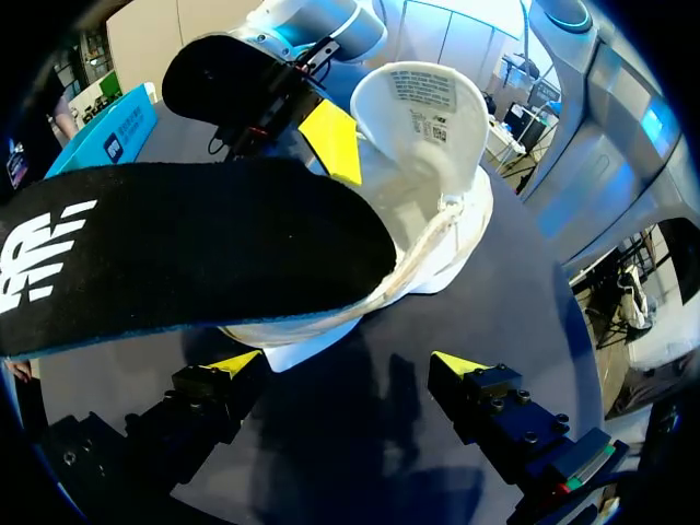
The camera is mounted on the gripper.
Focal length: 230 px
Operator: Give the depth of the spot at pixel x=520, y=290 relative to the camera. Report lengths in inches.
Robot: 8.3
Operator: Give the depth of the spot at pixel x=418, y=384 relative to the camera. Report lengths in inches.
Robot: 6.5
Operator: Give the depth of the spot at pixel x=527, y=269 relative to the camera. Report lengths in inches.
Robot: 8.9
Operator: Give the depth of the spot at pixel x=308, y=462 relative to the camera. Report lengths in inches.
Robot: 5.2
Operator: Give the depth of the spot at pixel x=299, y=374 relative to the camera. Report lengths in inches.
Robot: 6.5
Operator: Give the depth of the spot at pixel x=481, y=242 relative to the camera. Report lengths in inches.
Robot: 9.3
